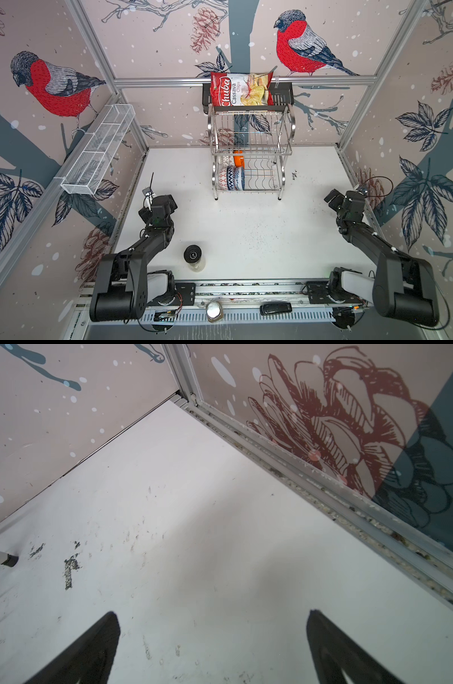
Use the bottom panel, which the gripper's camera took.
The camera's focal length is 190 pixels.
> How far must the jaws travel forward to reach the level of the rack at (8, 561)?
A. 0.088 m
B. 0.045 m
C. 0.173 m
C
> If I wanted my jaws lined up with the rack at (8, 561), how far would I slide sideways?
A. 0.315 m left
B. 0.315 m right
A
